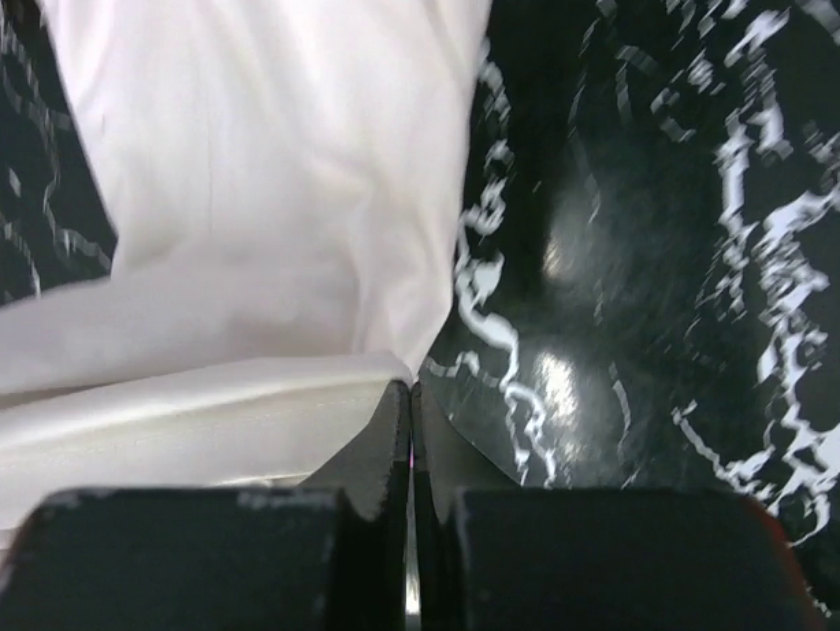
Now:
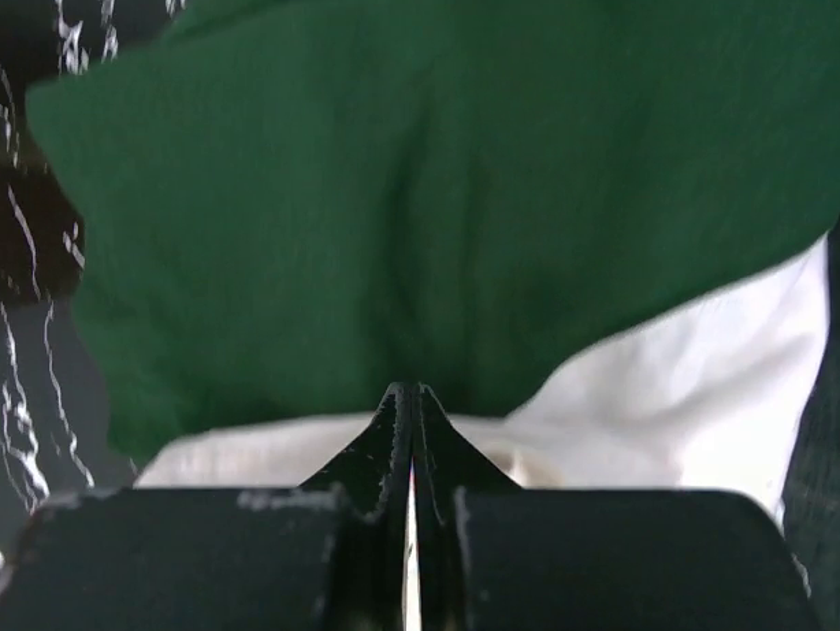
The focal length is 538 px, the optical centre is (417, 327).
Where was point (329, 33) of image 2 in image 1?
out of view
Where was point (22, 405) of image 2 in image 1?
out of view
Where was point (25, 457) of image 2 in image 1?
out of view
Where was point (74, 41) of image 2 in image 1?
out of view
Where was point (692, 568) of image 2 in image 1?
on the gripper
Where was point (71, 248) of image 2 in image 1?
out of view
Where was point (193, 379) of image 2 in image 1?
out of view
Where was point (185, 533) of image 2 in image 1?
on the gripper
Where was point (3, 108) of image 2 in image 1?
out of view
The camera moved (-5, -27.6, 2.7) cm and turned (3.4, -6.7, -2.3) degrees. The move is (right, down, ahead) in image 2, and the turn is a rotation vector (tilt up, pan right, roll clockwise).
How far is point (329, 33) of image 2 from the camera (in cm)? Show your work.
Same point in image 1: out of view, so can't triangulate
Depth ~ 18.3 cm
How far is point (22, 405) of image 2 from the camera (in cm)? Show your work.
Same point in image 1: out of view, so can't triangulate
Depth ~ 28.7 cm
